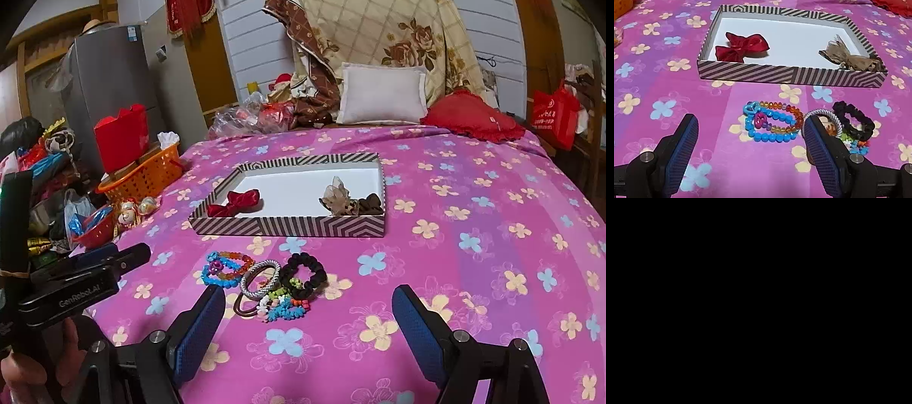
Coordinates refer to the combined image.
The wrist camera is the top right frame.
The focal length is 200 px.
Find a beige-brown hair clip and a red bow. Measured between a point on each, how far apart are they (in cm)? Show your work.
Beige-brown hair clip: pixel (844, 53), depth ≈ 34.3 cm
Red bow: pixel (743, 47), depth ≈ 35.4 cm
Difference in the image plane ≈ 18.7 cm
Depth difference = 35.4 - 34.3 = 1.1 cm
Distance = √(difference in the image plane² + depth difference²) = √(18.7² + 1.1²) = 18.7 cm
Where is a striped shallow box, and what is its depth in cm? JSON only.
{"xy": [785, 79], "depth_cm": 30.8}
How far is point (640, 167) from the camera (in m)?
0.07
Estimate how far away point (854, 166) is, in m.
0.07
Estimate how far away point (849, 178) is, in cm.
6.5
